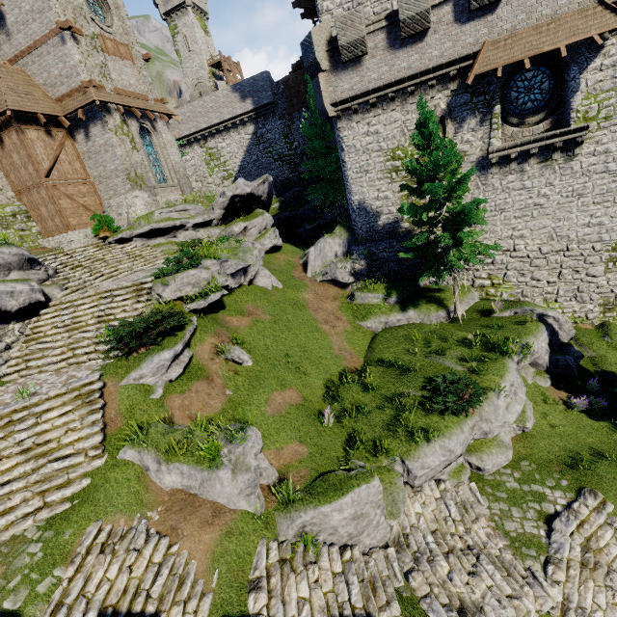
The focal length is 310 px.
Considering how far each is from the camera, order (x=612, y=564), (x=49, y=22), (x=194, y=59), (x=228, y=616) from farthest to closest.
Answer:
(x=194, y=59)
(x=49, y=22)
(x=612, y=564)
(x=228, y=616)

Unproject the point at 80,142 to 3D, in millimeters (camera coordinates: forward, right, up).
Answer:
(19781, -14620, 10663)

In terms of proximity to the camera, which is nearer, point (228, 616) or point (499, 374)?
point (228, 616)

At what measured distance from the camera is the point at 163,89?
7888 cm

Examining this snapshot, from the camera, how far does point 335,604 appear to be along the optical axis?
276 inches

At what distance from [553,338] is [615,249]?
6752 millimetres

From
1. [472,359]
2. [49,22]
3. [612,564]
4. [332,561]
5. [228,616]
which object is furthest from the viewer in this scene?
[49,22]

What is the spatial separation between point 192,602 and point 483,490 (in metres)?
10.0

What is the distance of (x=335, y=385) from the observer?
13.8 m

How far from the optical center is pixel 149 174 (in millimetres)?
21375

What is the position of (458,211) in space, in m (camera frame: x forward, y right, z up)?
(14.17, 6.89, 4.45)

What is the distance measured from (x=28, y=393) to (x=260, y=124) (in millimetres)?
31293

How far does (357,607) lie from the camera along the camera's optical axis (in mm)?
7141

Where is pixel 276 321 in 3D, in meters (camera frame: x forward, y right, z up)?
(15.70, -1.64, -0.66)

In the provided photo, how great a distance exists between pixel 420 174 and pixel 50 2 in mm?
22014

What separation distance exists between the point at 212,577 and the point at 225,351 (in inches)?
265

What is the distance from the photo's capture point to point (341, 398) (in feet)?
42.7

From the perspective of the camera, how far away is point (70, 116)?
63.0 ft

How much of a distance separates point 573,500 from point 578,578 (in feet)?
7.43

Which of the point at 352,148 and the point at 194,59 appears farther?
the point at 194,59

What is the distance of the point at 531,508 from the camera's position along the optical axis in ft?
33.8

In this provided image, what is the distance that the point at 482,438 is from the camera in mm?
11617

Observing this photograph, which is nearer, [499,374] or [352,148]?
[499,374]
